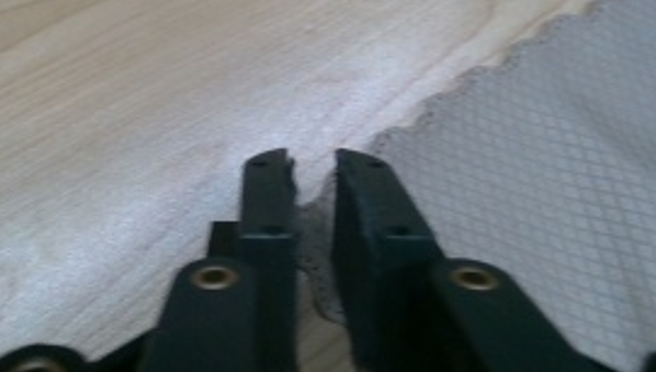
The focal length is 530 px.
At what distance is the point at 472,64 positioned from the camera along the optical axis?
0.442 feet

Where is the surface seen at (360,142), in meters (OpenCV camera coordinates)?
(0.007, -0.010, 0.123)

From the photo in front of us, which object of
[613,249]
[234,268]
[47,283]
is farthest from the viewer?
[613,249]

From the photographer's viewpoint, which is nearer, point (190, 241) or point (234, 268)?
point (234, 268)

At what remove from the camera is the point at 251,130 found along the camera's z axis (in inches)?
4.73

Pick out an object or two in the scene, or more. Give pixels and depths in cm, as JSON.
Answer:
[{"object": "cloth", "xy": [598, 176], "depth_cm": 12.8}]

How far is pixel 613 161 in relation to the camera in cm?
13.0

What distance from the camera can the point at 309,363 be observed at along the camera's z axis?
0.345ft

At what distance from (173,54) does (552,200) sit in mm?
94

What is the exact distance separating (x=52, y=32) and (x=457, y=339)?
0.115m

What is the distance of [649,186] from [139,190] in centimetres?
11.5

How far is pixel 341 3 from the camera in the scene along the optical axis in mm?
136

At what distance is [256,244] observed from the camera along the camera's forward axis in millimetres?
73

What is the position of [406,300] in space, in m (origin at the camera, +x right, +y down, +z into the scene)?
(0.011, 0.016, 0.077)

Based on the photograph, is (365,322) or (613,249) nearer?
(365,322)

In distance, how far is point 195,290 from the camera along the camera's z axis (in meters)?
0.066

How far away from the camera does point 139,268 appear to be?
106 mm
